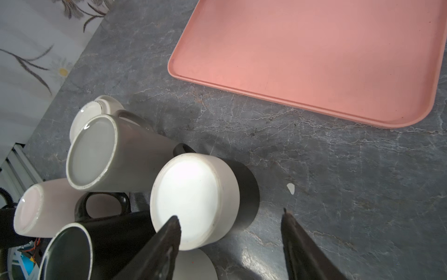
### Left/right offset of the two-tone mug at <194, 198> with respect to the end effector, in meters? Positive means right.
-0.027

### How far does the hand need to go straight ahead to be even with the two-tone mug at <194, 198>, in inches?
1.1

